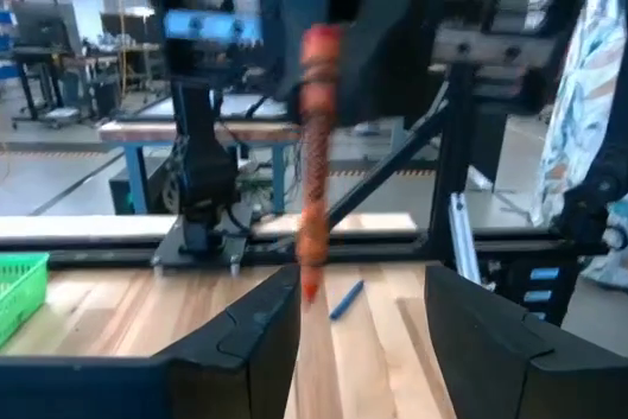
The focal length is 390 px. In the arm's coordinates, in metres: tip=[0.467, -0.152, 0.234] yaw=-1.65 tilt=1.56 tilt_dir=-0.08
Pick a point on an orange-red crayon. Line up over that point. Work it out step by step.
Orange-red crayon: pixel (311, 166)
Going straight down, the gripper lands: below the picture
Offset right in the picture ≈ -0.017 m
Offset up in the picture ≈ 0.023 m
Picture right, in the arm's axes = (cos(yaw), sin(yaw)) = (cos(-1.65), sin(-1.65)) = (-0.079, -0.997)
Picture up, in the arm's axes = (-sin(yaw), cos(yaw)) = (0.997, -0.079)
Move = offset right × picture right + offset up × picture up = -0.017 × (-0.079, -0.997) + 0.023 × (0.997, -0.079) = (0.024, 0.015) m
Target = tip + move = (0.467, -0.152) + (0.024, 0.015) = (0.491, -0.137) m
Length of the move = √(0.024² + 0.015²) = 0.028 m
Lined up to begin with (within 0.02 m)? 0.028 ≥ 0.02, so no
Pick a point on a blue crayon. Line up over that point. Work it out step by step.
Blue crayon: pixel (348, 297)
Going straight down, the gripper lands: below the picture
Offset right in the picture ≈ 0.015 m
Offset up in the picture ≈ 0.339 m
Picture right, in the arm's axes = (cos(yaw), sin(yaw)) = (cos(-1.65), sin(-1.65)) = (-0.079, -0.997)
Picture up, in the arm's axes = (-sin(yaw), cos(yaw)) = (0.997, -0.079)
Move = offset right × picture right + offset up × picture up = 0.015 × (-0.079, -0.997) + 0.339 × (0.997, -0.079) = (0.337, -0.042) m
Target = tip + move = (0.467, -0.152) + (0.337, -0.042) = (0.804, -0.194) m
Length of the move = √(0.337² + (-0.042)²) = 0.340 m
Lined up to begin with (within 0.02 m)? 0.340 ≥ 0.02, so no
